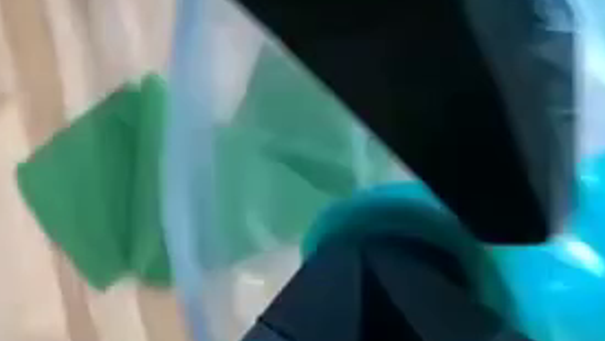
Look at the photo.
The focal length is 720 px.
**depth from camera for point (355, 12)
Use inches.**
3.0

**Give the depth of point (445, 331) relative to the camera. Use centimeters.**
7.3

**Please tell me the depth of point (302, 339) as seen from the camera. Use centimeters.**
7.1

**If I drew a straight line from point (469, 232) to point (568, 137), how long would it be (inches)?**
0.7

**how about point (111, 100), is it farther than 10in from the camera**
Yes

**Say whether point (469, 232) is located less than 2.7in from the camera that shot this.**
No

